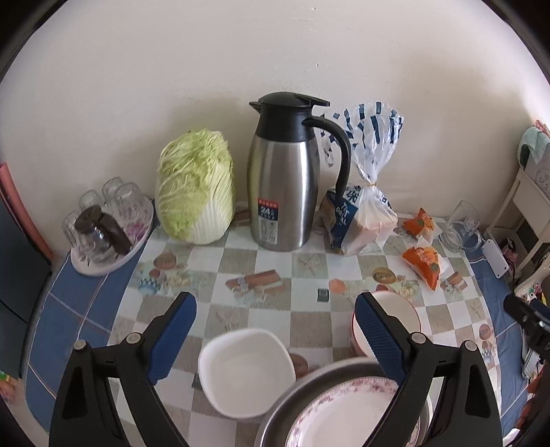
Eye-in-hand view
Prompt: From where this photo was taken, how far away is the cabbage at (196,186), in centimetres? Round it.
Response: 29 centimetres

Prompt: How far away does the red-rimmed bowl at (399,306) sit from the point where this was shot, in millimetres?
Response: 272 millimetres

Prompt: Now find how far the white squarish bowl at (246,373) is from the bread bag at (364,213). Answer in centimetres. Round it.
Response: 31 centimetres

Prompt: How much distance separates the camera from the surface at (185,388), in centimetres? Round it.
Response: 23 centimetres

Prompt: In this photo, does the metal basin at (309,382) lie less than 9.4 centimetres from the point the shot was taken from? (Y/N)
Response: N

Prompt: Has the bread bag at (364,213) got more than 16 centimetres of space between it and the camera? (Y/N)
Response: Y

